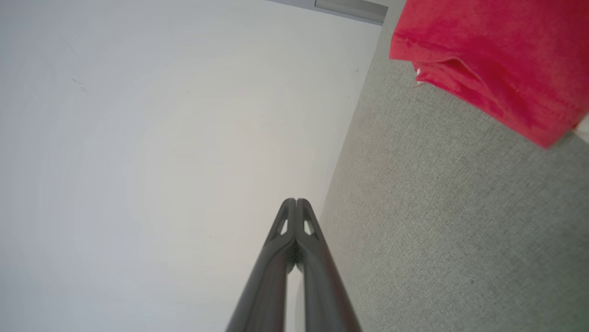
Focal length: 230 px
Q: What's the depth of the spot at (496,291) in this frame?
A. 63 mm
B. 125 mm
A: B. 125 mm
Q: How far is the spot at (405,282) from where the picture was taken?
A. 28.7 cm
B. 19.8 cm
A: B. 19.8 cm
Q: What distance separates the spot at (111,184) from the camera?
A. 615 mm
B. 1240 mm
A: A. 615 mm
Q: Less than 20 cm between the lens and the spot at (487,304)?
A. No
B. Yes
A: B. Yes
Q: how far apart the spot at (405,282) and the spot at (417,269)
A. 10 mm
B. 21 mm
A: B. 21 mm
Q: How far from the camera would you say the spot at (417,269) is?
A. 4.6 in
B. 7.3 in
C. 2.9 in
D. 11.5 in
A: B. 7.3 in
